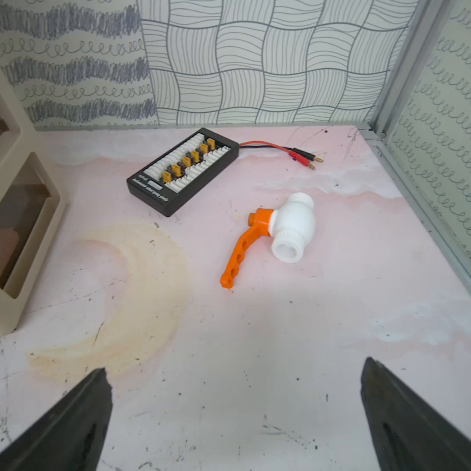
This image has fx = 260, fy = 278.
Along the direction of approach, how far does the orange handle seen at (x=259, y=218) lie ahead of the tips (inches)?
Close to 7.4 in.
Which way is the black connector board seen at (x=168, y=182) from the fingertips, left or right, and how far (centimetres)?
Approximately 8.2 cm left.
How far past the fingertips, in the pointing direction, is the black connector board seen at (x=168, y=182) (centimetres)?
24.9 cm from the fingertips.
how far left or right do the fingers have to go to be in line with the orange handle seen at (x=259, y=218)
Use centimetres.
Around 2.5 cm right.
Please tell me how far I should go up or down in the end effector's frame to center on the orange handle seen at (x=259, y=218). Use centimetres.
The gripper should go 2.2 cm down.
